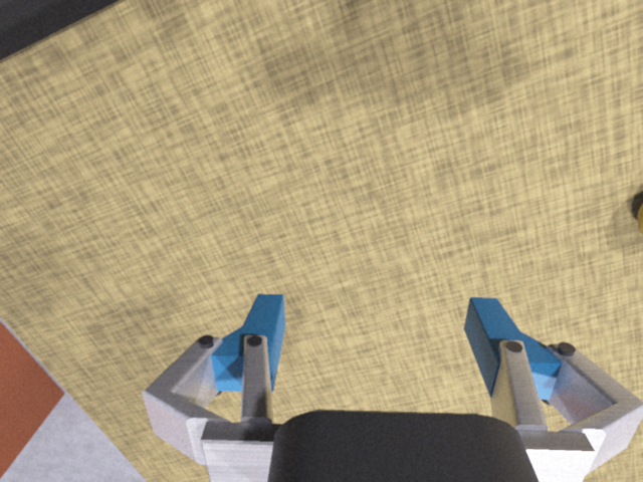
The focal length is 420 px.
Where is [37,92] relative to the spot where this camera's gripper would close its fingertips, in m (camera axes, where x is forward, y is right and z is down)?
(0.116, -0.202, -0.122)

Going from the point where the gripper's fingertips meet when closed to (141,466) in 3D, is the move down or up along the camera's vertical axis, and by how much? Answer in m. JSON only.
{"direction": "down", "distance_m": 0.213}

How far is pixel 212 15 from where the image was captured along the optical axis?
0.806ft

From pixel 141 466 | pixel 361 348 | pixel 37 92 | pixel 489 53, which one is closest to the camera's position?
pixel 489 53

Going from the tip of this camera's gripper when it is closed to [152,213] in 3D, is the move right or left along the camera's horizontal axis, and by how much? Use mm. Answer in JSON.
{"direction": "left", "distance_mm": 143}

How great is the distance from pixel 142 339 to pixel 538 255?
0.326 meters

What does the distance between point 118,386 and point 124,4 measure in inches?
12.56

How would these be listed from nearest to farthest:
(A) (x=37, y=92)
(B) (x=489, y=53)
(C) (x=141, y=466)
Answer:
(B) (x=489, y=53) → (A) (x=37, y=92) → (C) (x=141, y=466)

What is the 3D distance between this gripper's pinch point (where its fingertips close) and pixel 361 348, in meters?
0.211

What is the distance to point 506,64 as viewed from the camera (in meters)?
0.249

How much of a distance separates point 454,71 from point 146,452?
0.452 meters

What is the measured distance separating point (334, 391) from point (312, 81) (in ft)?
0.864

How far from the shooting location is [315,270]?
0.322 m

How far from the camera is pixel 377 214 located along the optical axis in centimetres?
29.8

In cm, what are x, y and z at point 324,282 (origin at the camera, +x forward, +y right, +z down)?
(32.7, 0.2, 3.2)

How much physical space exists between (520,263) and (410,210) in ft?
0.307

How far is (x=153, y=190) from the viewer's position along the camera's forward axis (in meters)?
0.299

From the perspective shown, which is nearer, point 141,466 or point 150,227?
point 150,227

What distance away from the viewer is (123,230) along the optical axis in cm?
31.5

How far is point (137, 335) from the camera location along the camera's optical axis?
1.191 ft

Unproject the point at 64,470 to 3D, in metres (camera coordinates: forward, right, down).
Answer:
(1.668, -1.015, 0.908)

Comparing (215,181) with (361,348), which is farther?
(361,348)

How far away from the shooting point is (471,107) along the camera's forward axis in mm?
261

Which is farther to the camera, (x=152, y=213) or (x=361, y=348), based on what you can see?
(x=361, y=348)

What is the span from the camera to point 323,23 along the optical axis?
0.802ft

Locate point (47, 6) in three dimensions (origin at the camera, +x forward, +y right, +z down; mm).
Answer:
(332, -215, -185)

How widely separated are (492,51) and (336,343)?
0.242m
